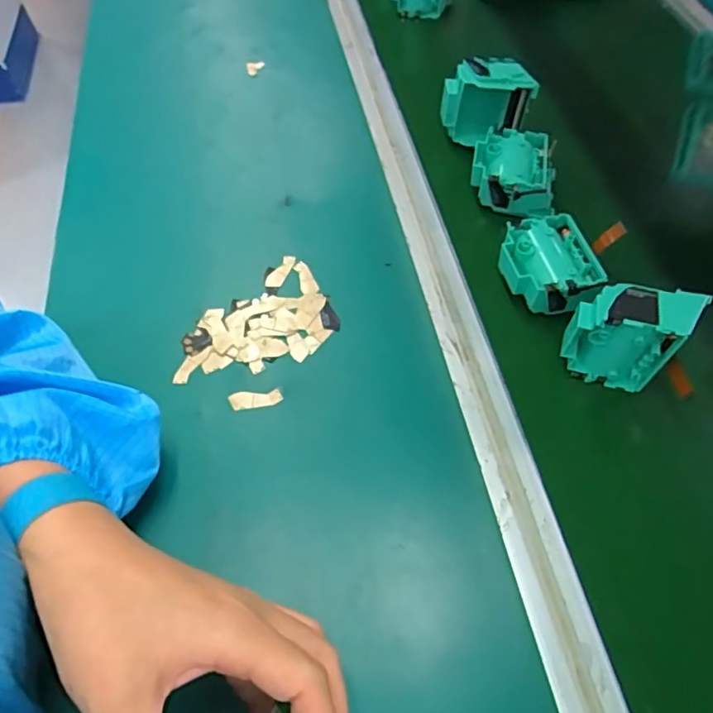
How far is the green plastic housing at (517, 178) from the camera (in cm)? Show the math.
Opposite edges: (513, 129), (513, 216)
True size ≈ 7.9 cm
Size in the image = 216 - 129 = 87 px
Focal length ≈ 560 px
Distance from the camera = focal length * true size / size in the image = 560 * 7.9 / 87 = 50.9 cm
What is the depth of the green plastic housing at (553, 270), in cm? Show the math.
Opposite edges: (520, 220), (575, 309)
True size ≈ 8.4 cm
Size in the image = sqrt((575 - 520)^2 + (309 - 220)^2) = 105 px
Distance from the camera = focal length * true size / size in the image = 560 * 8.4 / 105 = 44.8 cm
